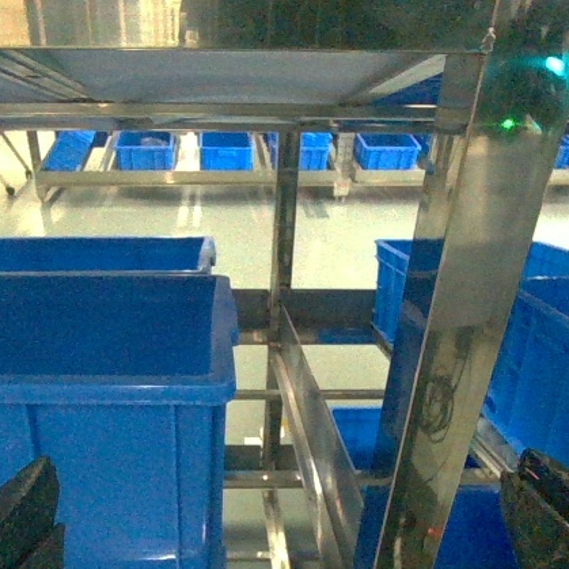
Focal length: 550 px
Is the crate located at (11, 394) positioned to the left or right of the gripper in this frame?
Answer:
left
How far must the jaws travel forward to reach the level of the crate located at (11, 394) in inches?
Answer:
~8.3 inches
